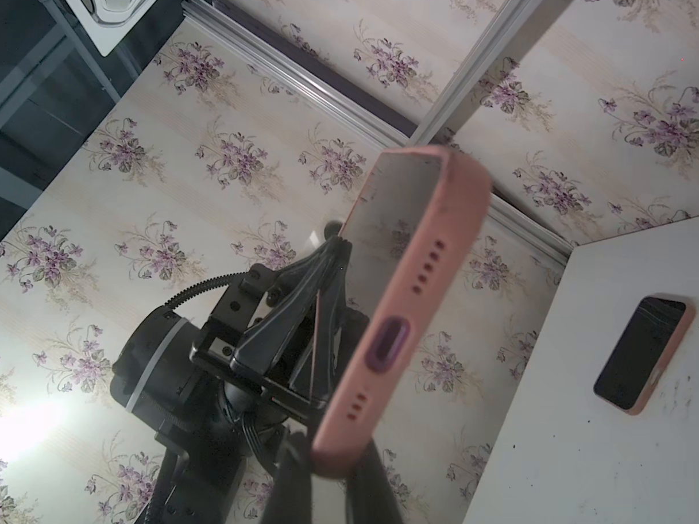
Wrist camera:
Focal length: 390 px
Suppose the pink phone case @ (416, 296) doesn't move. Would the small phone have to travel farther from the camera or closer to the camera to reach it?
Closer.
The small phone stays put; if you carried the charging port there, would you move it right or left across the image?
Right.
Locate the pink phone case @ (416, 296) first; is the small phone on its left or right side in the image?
Right.
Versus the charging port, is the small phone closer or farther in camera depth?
Farther.
